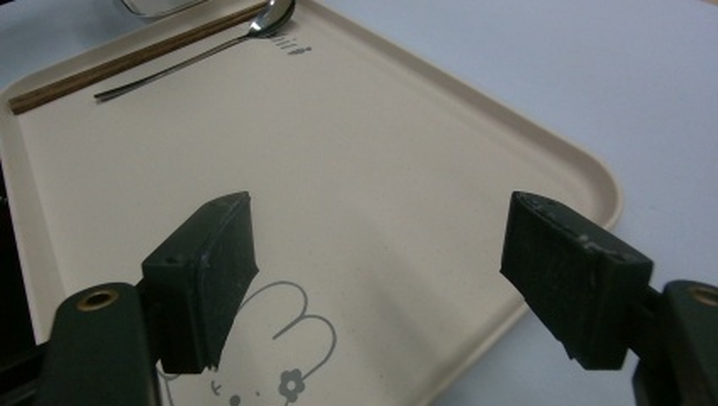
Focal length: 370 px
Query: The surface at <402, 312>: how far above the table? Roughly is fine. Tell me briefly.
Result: It's 0 centimetres up.
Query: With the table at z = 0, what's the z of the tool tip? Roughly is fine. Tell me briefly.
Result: The tips are 7 centimetres up.
